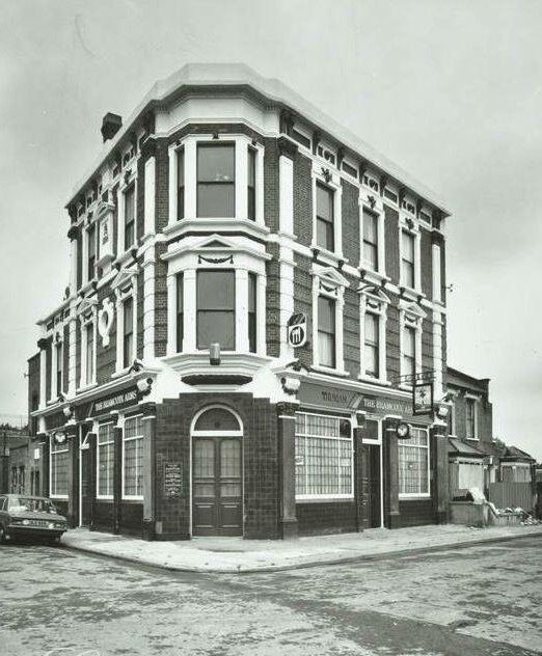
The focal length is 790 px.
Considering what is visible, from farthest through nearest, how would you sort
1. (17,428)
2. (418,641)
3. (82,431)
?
(17,428) > (82,431) > (418,641)

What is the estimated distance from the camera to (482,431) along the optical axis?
3741cm

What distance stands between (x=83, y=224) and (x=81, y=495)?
9686 millimetres

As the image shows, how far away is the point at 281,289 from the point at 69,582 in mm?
10751

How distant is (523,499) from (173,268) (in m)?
19.8

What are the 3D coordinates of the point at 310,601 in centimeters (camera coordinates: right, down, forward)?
(56, 385, 1115)

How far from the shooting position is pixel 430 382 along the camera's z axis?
24.9 metres

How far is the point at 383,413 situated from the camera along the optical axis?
25891 millimetres

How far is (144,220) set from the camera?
22922mm

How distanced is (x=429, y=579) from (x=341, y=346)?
11.3m

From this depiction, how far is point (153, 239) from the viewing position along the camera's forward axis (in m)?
22.2

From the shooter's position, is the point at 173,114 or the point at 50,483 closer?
the point at 173,114

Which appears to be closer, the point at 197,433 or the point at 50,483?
the point at 197,433

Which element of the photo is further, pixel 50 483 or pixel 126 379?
pixel 50 483

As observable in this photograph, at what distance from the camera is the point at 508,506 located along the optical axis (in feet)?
107

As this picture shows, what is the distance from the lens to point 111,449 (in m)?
25.2

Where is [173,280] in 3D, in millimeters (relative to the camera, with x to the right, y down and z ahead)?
(-2632, -1281, 21484)

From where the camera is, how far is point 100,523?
25.0m

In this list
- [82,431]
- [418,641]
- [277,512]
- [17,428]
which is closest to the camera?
[418,641]

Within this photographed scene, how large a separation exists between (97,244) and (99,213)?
1145 millimetres

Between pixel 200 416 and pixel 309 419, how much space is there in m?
3.36

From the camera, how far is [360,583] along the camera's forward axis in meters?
12.9

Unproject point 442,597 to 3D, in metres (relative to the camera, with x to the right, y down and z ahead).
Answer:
(2.48, 3.89, 11.44)
